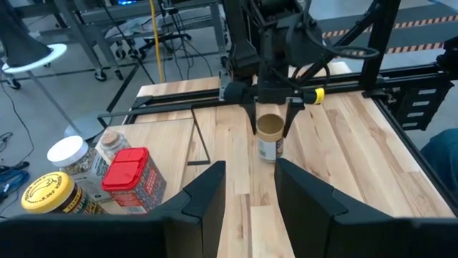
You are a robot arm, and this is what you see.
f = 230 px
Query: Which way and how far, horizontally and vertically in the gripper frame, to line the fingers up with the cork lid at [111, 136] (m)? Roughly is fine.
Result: It's 0.21 metres left and 0.08 metres down in the gripper's frame.
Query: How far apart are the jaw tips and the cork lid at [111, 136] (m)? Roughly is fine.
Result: My estimate: 0.34 metres.
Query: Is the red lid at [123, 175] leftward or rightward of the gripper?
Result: Left, judging by the image.
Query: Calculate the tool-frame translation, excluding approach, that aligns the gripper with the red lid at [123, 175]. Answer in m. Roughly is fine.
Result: The alignment correction needed for the red lid at [123, 175] in gripper coordinates is 0.14 metres left and 0.09 metres down.
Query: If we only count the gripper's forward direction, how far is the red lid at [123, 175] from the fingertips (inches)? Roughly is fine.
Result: 6 inches from the fingertips.
